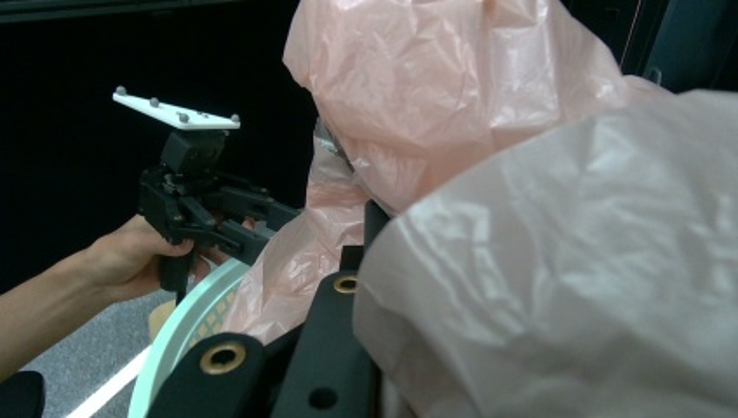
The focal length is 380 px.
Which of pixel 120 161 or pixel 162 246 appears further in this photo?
pixel 120 161

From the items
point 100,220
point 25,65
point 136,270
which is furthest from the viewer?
point 100,220

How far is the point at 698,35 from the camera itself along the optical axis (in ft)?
4.489

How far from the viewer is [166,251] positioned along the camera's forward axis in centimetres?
32.3

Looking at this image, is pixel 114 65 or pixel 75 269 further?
pixel 114 65

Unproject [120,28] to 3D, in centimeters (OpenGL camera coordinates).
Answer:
(-61.7, 44.9, -93.6)

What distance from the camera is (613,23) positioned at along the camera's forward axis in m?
1.266

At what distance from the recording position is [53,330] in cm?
34.0

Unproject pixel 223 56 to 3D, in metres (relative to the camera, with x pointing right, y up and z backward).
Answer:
(-0.417, 0.438, -1.086)

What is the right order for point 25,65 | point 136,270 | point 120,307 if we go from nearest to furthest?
point 136,270
point 25,65
point 120,307

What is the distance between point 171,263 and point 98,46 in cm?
88.0

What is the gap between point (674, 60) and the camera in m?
1.350

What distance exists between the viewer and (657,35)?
4.006 feet

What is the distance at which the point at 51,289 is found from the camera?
1.093 ft

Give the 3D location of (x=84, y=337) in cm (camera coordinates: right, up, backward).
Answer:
(-111.9, -50.6, -147.9)

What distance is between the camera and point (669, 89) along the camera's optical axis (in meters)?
1.432

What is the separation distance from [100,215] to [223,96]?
0.484m

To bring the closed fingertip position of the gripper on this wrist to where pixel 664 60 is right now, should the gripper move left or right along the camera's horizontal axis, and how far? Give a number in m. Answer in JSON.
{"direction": "right", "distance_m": 1.027}

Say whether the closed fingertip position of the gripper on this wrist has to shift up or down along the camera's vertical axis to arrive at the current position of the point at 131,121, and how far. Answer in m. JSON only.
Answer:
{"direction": "up", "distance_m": 0.244}

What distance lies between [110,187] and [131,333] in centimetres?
74.6

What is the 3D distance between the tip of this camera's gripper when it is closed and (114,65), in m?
1.131

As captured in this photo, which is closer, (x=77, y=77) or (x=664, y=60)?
(x=77, y=77)

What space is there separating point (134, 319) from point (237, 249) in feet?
5.273

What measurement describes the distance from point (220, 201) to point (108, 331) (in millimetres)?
1569

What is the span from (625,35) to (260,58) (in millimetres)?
1201

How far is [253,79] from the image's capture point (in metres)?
1.154

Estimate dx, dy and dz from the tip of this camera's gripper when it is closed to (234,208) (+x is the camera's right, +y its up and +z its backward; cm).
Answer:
(-12.5, 0.7, -21.6)
